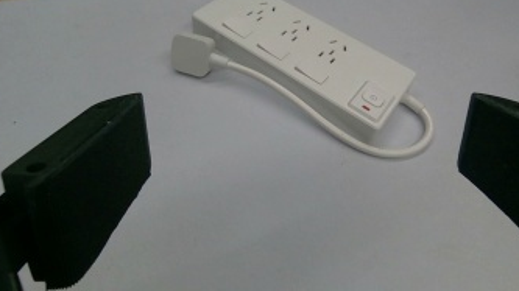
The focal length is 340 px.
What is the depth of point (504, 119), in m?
0.08
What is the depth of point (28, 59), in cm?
31.4
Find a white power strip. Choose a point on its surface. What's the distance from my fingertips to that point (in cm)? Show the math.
Where the fingertips would meet: pixel (312, 110), depth ≈ 11.2 cm
White power strip: pixel (340, 77), depth ≈ 30.4 cm
Forward = object depth - fingertip depth = 30.4 - 11.2 = 19.2 cm
Right of the fingertips ≈ 4.2 cm
Down from the fingertips ≈ -2.7 cm
Distance = √(forward² + right² + down²) = √(19.2² + 4.2² + (-2.7)²) = 19.8 cm
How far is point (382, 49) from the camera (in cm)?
37.2
